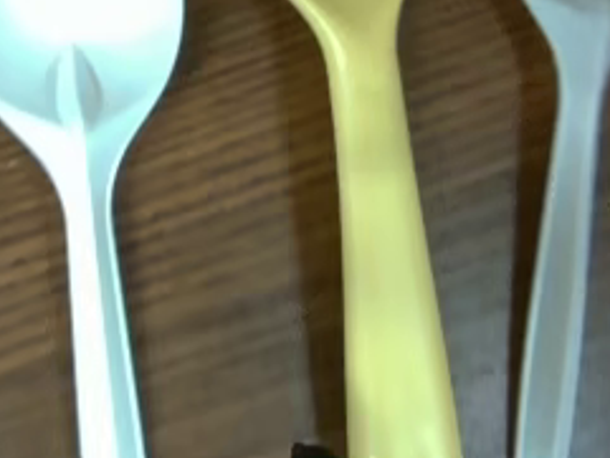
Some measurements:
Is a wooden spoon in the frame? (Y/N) N
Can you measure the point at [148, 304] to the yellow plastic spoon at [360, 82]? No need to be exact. 2 in
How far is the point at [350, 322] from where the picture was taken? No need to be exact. 6 in
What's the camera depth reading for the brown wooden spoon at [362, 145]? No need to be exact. no brown wooden spoon visible
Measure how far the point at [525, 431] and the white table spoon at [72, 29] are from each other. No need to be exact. 5 in
